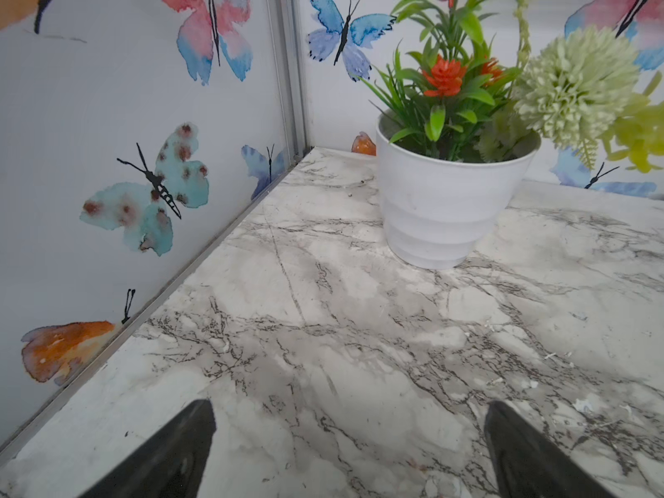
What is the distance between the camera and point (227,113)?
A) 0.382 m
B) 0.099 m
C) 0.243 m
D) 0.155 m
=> A) 0.382 m
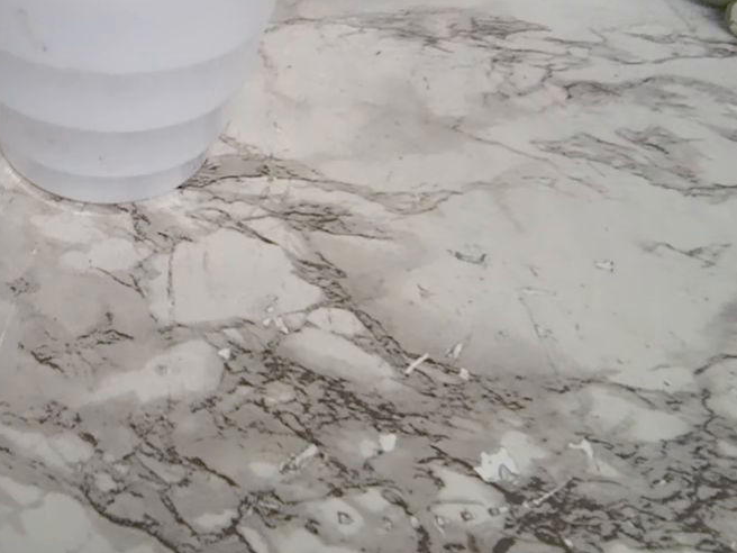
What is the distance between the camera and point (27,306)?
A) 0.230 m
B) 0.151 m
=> A) 0.230 m
